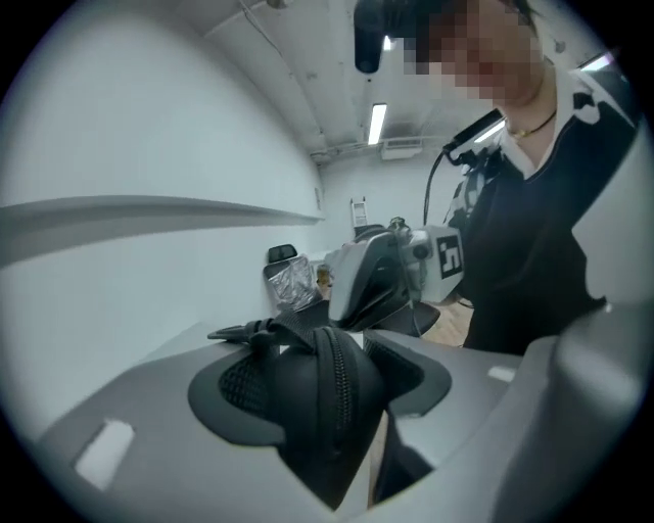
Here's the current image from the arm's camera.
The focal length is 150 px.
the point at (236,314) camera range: 108.2 cm.
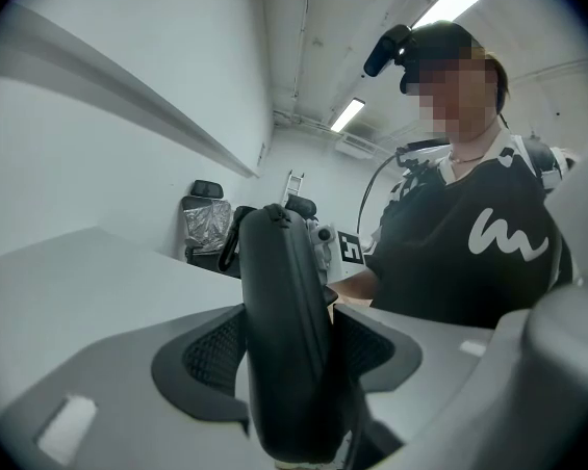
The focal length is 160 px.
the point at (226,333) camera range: 8.4 cm.
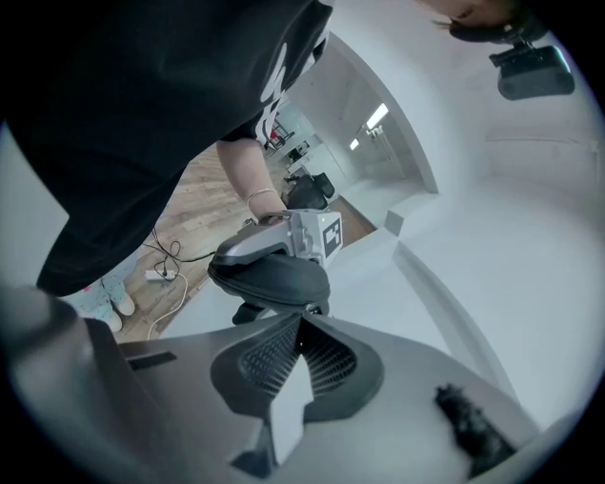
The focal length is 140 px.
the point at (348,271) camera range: 143.4 cm.
